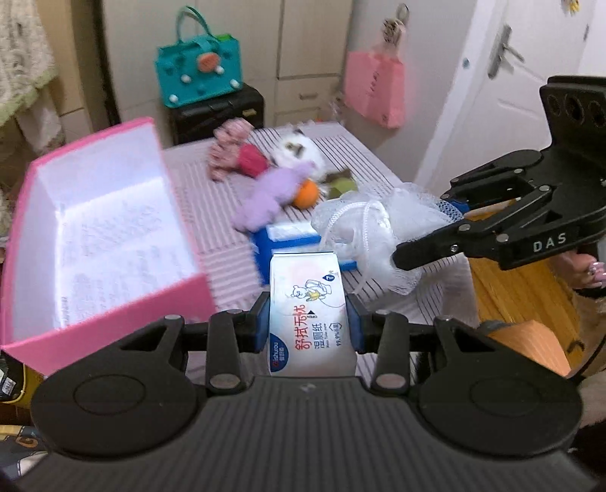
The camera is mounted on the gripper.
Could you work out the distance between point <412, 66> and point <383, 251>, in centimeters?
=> 98.4cm
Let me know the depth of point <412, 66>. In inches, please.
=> 33.6in
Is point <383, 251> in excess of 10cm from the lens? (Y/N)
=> Y
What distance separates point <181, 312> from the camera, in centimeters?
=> 20.4cm
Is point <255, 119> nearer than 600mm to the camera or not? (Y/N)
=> N
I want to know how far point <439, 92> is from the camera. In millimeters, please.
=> 797mm
